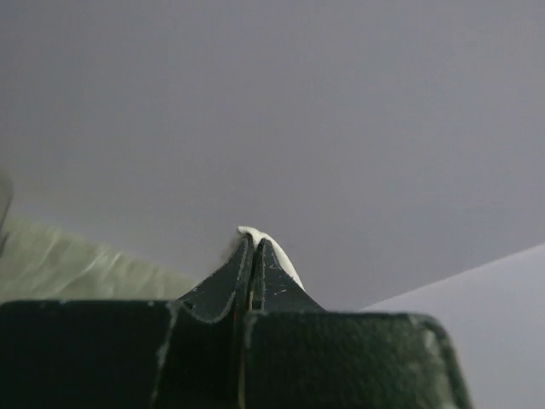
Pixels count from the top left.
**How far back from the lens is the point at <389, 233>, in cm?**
66 cm

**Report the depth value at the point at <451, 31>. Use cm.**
34 cm

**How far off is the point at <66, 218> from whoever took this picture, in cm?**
50 cm

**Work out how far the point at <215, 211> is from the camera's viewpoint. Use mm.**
534 mm

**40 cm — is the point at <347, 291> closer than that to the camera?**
no

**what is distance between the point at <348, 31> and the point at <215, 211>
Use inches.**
13 in

